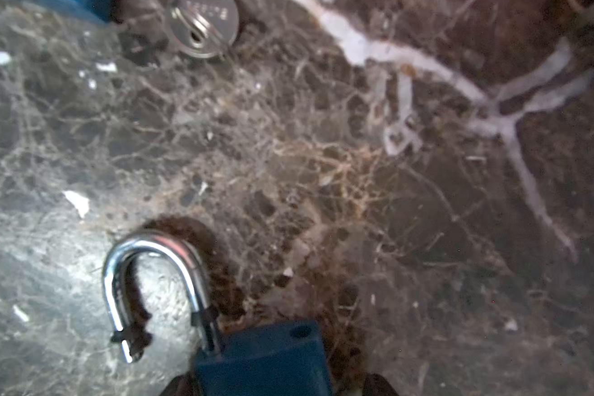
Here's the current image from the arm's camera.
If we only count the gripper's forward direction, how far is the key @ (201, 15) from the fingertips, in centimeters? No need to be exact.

3

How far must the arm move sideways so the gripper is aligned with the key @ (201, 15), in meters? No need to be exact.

0.02 left

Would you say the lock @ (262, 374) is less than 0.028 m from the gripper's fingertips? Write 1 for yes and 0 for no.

1

